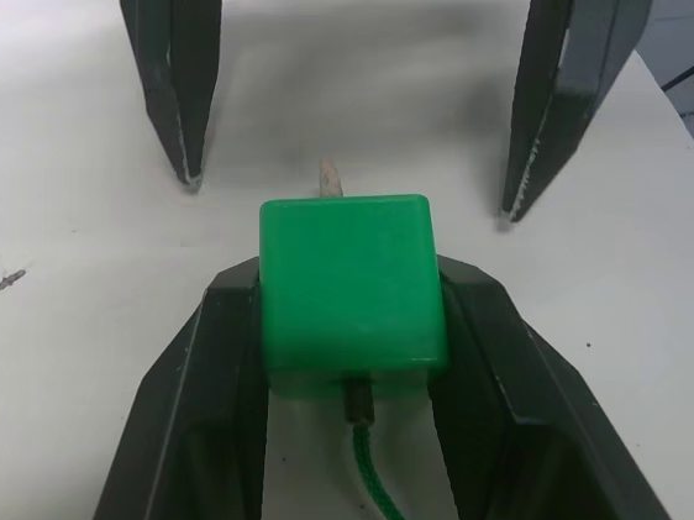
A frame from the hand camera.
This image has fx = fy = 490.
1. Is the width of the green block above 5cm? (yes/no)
no
